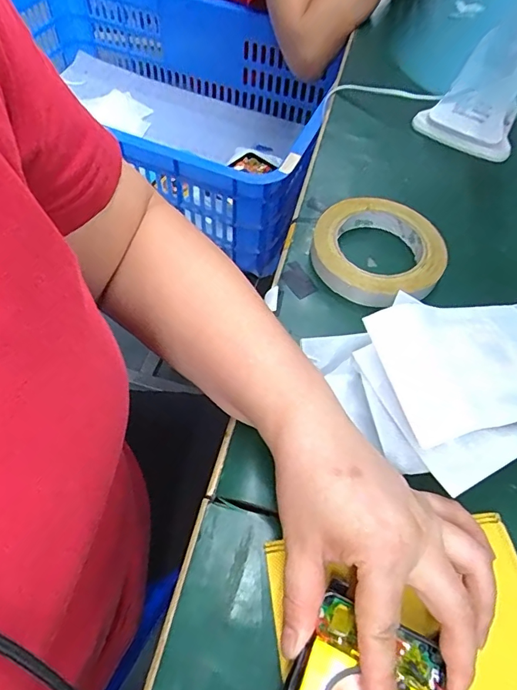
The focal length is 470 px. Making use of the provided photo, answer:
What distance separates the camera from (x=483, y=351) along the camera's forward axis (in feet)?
1.024

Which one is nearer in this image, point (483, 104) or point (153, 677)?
point (153, 677)

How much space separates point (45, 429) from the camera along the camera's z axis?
7.86 inches

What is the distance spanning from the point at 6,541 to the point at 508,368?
300mm

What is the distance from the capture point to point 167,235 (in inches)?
12.89

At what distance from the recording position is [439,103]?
52.2 cm

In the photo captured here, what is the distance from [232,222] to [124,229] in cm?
32.3

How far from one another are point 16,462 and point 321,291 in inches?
11.29

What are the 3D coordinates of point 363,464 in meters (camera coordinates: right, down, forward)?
(0.057, 0.065, 0.253)

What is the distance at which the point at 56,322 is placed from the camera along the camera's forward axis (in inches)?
8.21

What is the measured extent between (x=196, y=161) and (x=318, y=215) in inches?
7.92

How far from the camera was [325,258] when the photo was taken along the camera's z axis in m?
0.400

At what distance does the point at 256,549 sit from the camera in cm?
28.4

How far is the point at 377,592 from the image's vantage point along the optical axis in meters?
0.224

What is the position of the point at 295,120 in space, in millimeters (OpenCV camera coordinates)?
(70, -428, 889)

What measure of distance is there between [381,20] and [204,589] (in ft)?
2.885

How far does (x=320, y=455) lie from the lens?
9.98 inches

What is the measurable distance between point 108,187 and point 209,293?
0.089 metres

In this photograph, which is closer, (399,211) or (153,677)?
(153,677)

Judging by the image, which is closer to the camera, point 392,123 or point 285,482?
point 285,482

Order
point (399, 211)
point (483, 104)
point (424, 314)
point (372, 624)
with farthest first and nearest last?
point (483, 104), point (399, 211), point (424, 314), point (372, 624)

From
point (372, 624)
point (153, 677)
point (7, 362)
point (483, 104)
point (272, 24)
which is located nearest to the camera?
point (7, 362)

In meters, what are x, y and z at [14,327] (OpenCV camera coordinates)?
(-0.098, -0.007, 0.188)
